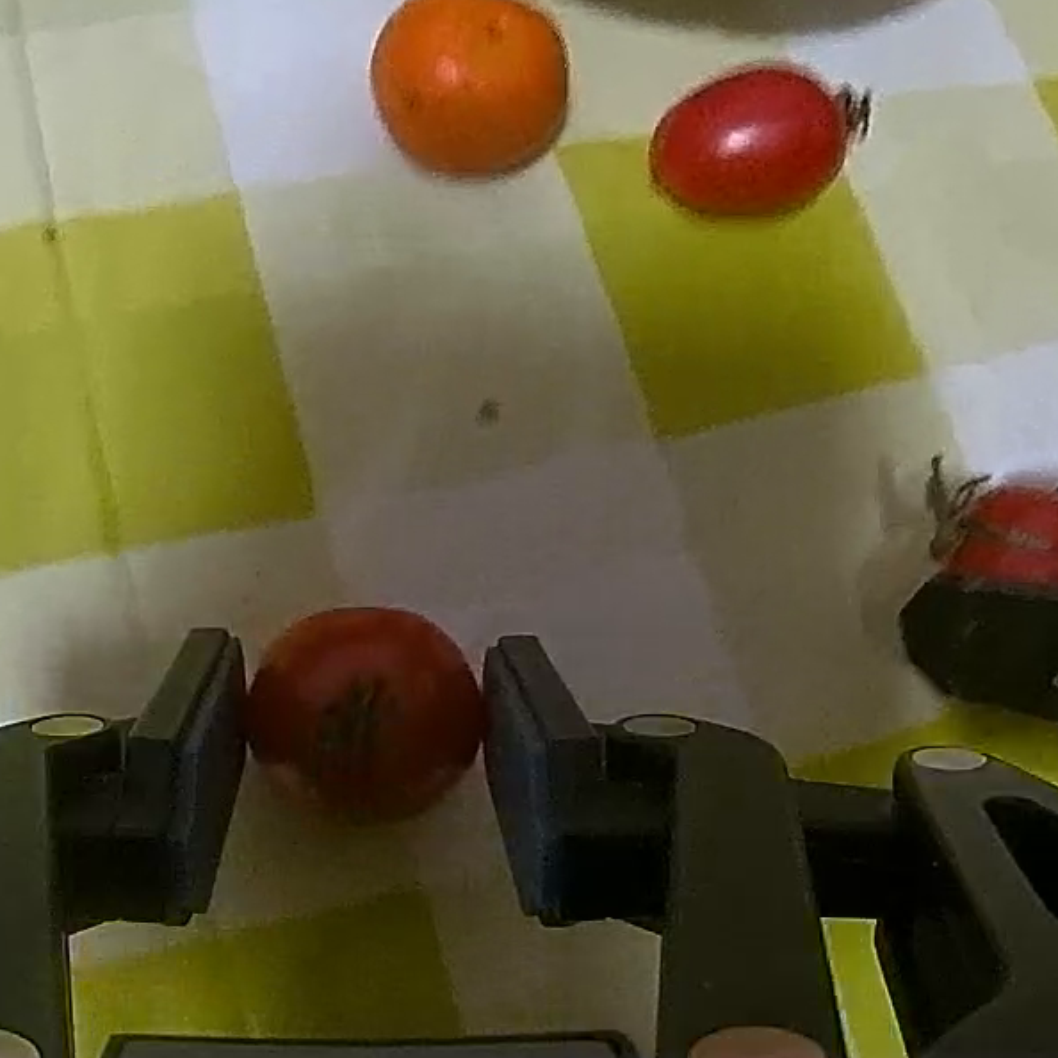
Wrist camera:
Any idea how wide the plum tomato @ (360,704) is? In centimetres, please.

2.7 centimetres

